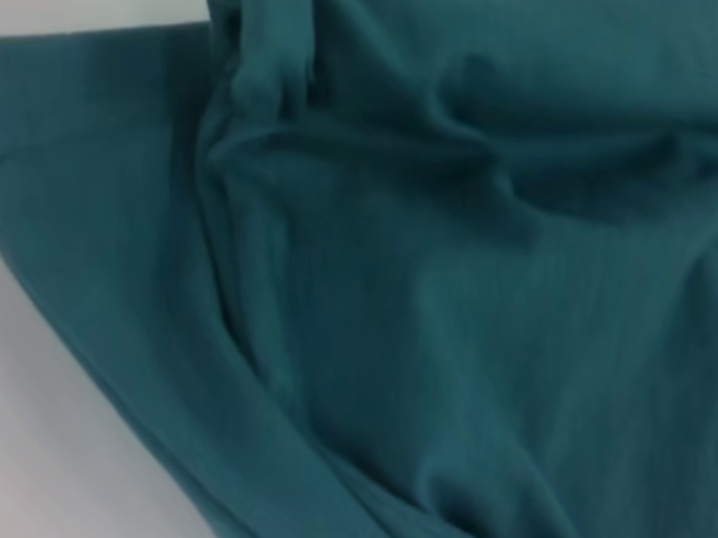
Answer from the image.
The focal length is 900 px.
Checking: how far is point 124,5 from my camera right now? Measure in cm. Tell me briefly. I'd estimate 22.3 centimetres.
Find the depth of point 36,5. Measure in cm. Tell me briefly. Its depth is about 21.3 centimetres.
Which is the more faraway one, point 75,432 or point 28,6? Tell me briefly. The farther one is point 28,6.
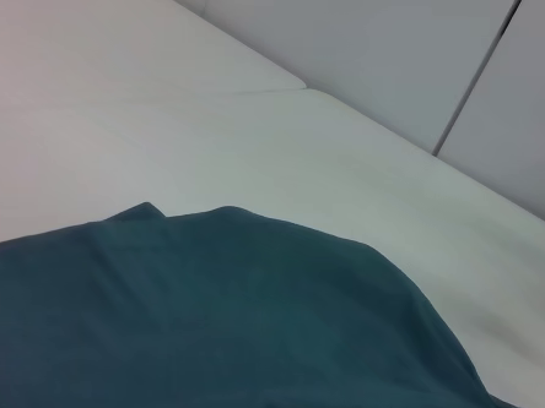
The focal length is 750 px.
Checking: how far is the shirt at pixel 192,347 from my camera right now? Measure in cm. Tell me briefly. I'd estimate 38.1 centimetres.
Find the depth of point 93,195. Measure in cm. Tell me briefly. Its depth is about 47.7 centimetres.
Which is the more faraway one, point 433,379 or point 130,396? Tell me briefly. The farther one is point 433,379.
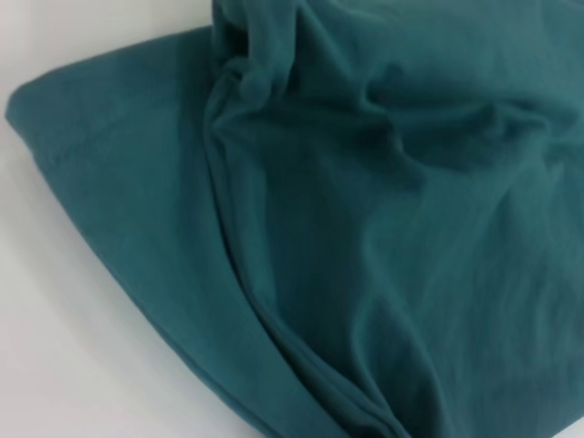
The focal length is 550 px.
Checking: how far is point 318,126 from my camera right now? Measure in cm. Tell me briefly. I'd estimate 23.6 centimetres.
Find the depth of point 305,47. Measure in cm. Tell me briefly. Its depth is about 23.1 centimetres.
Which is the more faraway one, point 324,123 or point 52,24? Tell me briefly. The farther one is point 324,123.
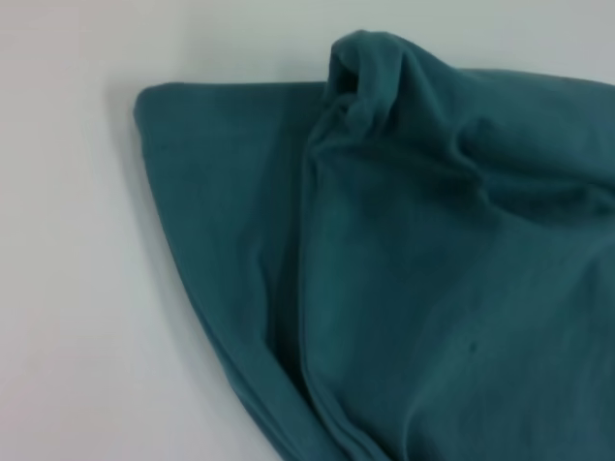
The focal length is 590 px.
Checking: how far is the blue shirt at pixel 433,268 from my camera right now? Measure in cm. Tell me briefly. I'd estimate 22.2 centimetres.
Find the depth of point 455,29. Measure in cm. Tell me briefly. Its depth is about 30.5 centimetres.
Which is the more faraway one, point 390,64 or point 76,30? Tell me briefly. The farther one is point 76,30.
